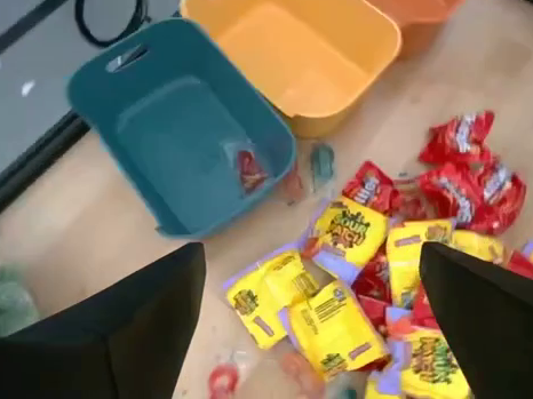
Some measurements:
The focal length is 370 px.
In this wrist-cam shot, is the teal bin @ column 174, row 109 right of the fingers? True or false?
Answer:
false
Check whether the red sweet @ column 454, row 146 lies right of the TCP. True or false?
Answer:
true
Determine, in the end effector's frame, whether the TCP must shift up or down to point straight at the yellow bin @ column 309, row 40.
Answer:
up
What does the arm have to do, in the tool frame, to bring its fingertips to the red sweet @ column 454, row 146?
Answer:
right: 16.7 centimetres, down: 2.8 centimetres and forward: 28.8 centimetres
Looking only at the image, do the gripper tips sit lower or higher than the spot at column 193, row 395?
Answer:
higher
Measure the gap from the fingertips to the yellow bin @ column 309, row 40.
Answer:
~40.0 centimetres
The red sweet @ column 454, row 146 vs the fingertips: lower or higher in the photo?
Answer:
higher
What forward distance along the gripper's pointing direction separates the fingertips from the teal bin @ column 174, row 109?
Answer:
~32.7 centimetres
